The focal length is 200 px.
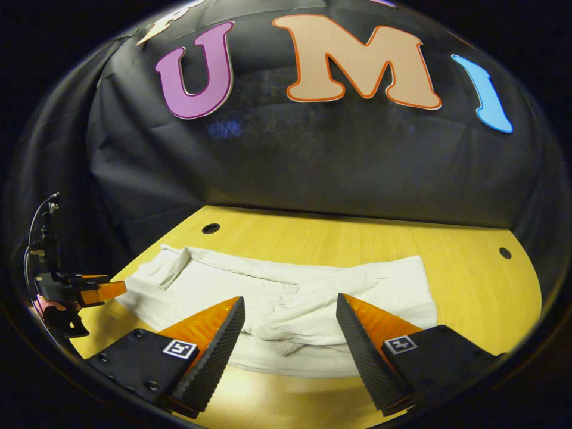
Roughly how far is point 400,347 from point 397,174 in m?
0.419

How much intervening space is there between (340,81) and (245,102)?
0.210m

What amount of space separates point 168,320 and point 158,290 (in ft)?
0.298

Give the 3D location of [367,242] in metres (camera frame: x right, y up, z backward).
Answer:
(0.192, -0.073, -0.418)

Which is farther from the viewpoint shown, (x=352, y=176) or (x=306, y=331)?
(x=352, y=176)

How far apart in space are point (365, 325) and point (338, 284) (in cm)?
21.0

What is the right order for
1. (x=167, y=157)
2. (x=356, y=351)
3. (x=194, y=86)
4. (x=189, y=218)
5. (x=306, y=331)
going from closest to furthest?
(x=356, y=351) < (x=306, y=331) < (x=194, y=86) < (x=167, y=157) < (x=189, y=218)

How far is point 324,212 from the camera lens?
510 millimetres

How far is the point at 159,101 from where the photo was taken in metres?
0.364

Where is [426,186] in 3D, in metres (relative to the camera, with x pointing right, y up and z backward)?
(0.339, 0.079, -0.369)

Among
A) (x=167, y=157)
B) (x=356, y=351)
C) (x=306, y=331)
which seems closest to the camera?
(x=356, y=351)

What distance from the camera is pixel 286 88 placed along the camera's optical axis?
0.320 metres

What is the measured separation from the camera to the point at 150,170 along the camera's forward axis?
0.522 metres

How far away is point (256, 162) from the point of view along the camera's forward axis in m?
0.455

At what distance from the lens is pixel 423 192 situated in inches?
14.95

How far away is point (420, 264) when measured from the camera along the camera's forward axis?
0.873 feet

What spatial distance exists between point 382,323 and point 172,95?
24.65 inches

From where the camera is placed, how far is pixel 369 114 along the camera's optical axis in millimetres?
321

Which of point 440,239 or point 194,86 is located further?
point 440,239

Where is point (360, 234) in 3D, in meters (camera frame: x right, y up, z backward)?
(0.186, -0.055, -0.451)

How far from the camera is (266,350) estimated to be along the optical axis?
195 millimetres

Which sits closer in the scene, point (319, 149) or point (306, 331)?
point (306, 331)

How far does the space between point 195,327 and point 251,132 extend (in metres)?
0.430
